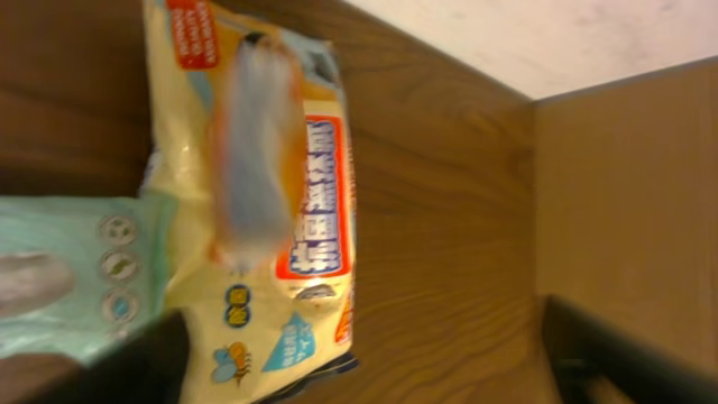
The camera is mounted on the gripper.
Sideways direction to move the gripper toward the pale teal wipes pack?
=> left
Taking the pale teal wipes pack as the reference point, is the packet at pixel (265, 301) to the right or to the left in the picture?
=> right
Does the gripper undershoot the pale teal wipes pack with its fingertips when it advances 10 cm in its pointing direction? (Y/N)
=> N.
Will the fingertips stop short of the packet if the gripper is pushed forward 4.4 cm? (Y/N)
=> Y.
